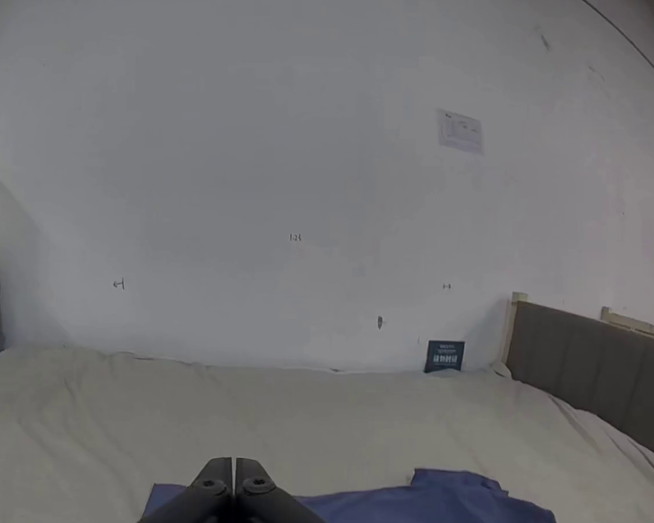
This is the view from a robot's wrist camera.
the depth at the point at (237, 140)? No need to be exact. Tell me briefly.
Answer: Looks like 1.11 meters.
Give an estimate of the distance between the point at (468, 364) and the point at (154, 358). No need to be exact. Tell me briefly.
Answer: Straight line: 1.25 meters.
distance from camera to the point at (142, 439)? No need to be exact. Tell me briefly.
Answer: Maybe 0.50 meters.
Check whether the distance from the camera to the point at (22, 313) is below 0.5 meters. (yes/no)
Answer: No
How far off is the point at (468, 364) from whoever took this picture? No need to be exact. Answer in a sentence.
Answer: It's roughly 1.30 meters from the lens.
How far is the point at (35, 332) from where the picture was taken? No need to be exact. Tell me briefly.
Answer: Estimated at 0.95 meters.
